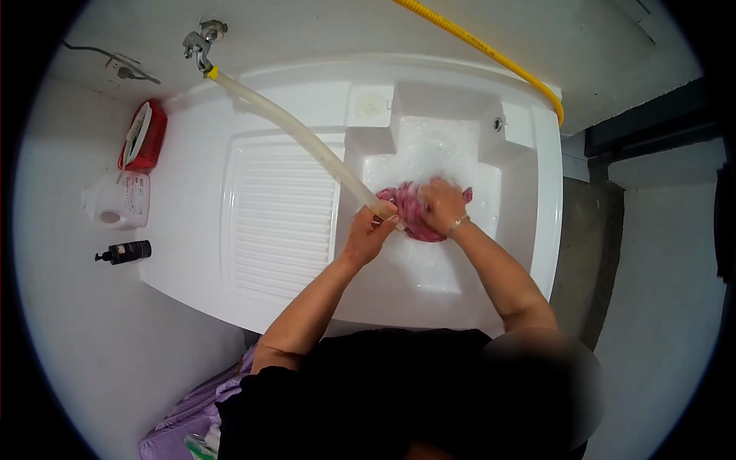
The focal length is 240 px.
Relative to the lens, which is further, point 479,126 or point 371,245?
point 479,126

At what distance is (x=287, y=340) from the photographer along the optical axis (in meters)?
0.305

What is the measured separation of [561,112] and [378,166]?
0.479 meters

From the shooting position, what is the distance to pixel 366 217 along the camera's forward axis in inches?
15.01

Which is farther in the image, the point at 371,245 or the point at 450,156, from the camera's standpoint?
the point at 450,156

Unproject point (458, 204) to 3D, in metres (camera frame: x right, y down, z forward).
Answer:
(0.167, -0.038, 0.448)

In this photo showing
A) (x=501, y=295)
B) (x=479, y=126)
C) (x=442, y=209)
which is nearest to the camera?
(x=501, y=295)

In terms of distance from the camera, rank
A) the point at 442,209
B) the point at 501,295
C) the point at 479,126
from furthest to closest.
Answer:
the point at 479,126, the point at 442,209, the point at 501,295

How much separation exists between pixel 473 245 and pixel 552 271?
0.206 metres

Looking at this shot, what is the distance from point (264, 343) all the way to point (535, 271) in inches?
20.15

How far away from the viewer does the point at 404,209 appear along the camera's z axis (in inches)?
19.13

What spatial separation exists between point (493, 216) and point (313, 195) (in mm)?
445

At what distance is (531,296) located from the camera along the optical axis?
0.287 metres

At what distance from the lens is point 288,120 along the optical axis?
36.1 centimetres

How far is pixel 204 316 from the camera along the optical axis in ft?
2.374

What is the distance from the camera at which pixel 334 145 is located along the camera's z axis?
0.442 m

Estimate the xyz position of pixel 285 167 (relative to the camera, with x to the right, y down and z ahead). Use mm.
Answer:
(-179, -113, 443)

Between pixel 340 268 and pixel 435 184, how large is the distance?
10.02 inches

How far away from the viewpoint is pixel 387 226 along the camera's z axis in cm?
38.4

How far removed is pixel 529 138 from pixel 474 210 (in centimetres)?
23.7

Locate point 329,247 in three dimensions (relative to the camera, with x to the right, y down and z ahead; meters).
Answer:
(-0.085, 0.047, 0.446)

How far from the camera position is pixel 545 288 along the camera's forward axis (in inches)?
15.09
